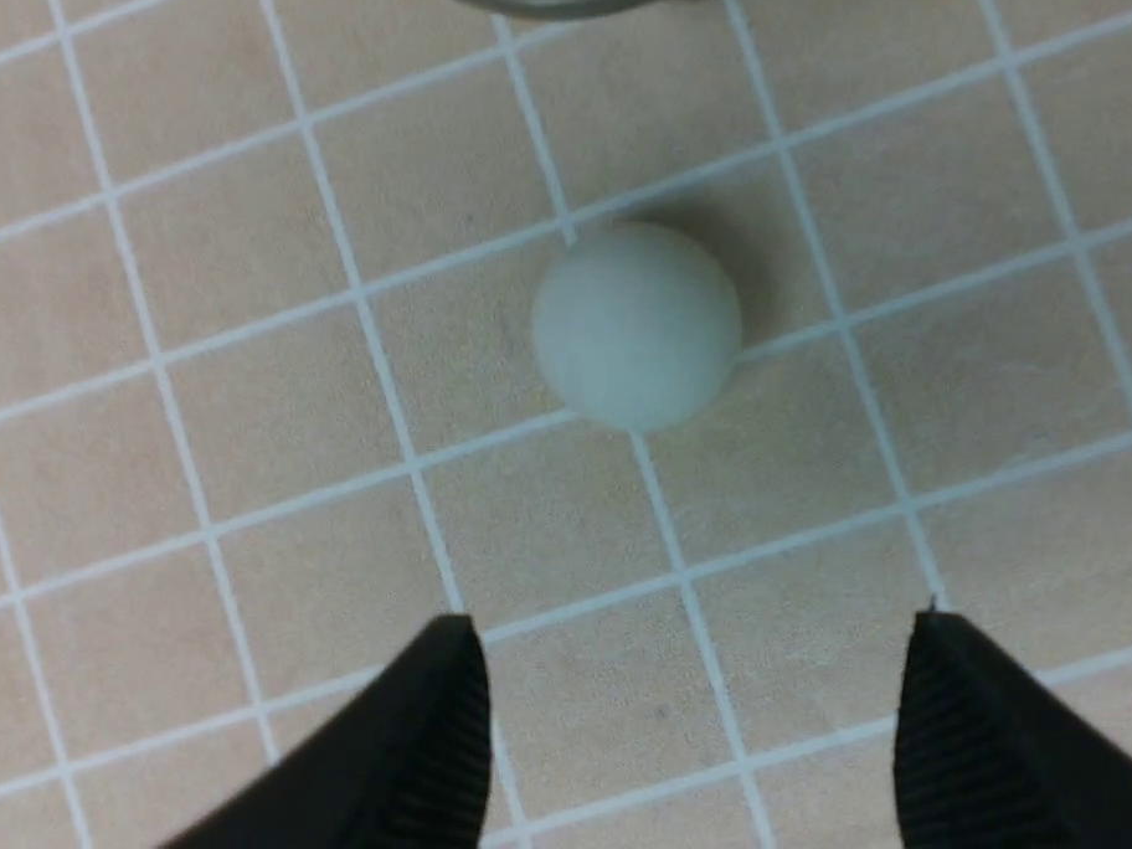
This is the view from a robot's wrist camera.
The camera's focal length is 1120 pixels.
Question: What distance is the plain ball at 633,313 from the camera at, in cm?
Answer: 19.7 centimeters

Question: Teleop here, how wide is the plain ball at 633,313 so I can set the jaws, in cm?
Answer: 3.8 centimeters

